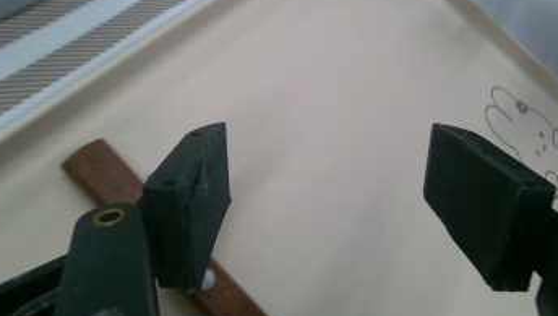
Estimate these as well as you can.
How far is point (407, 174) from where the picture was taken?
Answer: 18.2 cm.
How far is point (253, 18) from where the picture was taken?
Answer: 18.1 cm.
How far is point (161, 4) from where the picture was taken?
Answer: 16.8 cm.
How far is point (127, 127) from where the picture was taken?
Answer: 13.8 cm.
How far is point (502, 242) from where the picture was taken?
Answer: 7.2 cm.
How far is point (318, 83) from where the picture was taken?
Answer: 18.2 cm.
